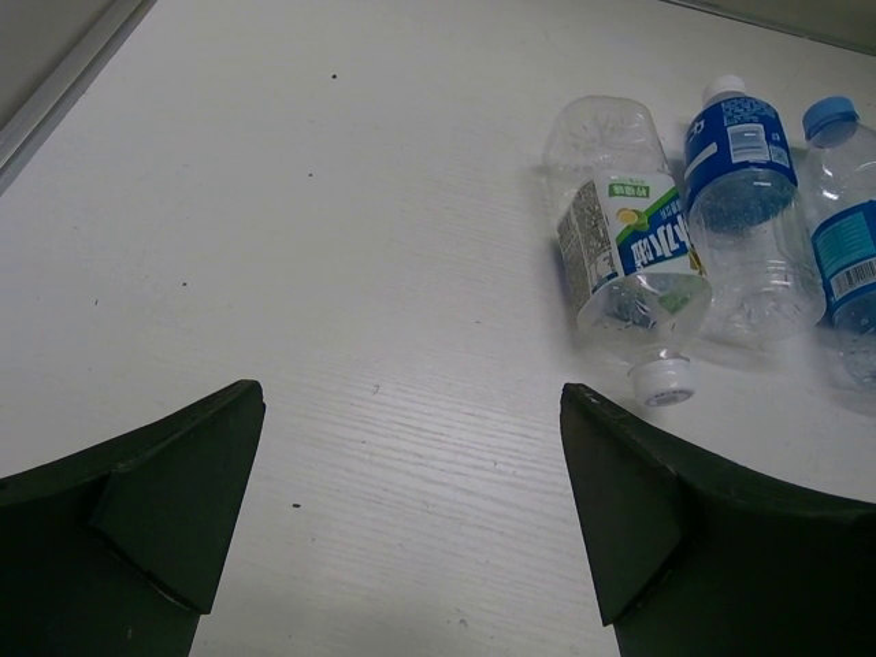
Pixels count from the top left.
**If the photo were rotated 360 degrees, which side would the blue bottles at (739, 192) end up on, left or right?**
right

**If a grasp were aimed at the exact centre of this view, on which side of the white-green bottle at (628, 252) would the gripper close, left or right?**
left

